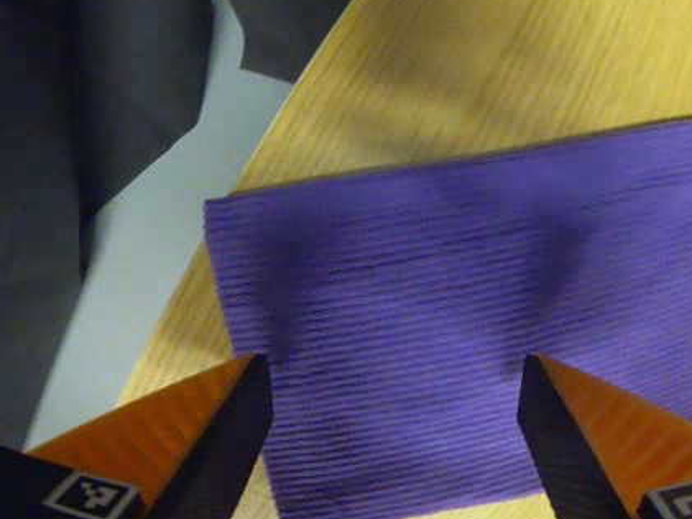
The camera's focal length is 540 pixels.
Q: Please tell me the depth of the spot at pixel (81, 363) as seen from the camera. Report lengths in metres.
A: 0.868 m
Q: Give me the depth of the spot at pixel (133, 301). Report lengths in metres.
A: 0.846 m
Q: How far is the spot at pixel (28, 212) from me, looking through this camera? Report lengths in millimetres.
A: 548 mm
